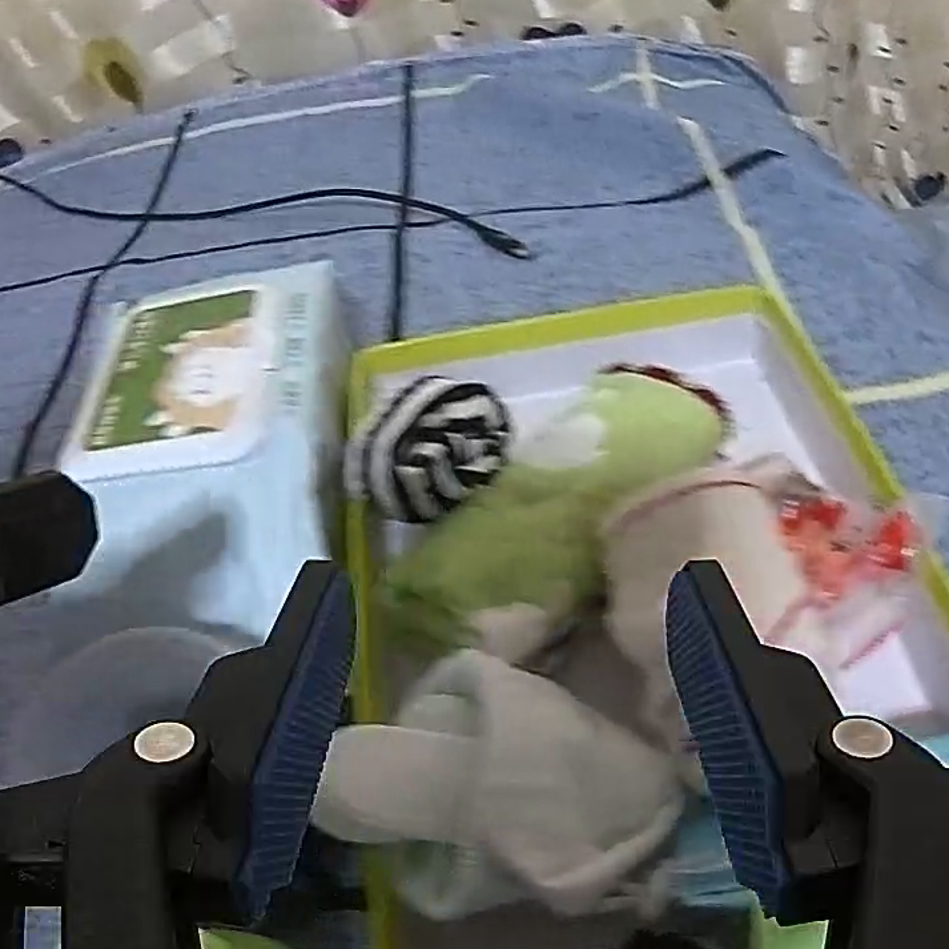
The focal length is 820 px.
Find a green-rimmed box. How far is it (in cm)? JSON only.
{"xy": [724, 337], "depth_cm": 30.1}
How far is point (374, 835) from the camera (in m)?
0.15
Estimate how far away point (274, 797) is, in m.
0.08
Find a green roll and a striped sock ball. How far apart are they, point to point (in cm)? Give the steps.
Green roll: at (563, 498), depth: about 21.9 cm
Striped sock ball: at (430, 445), depth: about 22.4 cm
Difference across the image: about 3.9 cm
Depth difference = 22.4 - 21.9 = 0.5 cm
Straight-line distance = sqrt(difference across the image^2 + depth difference^2) = sqrt(3.9^2 + 0.5^2) = 3.9 cm
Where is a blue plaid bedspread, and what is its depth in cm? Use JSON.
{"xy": [864, 296], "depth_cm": 32.6}
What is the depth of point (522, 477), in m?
0.24
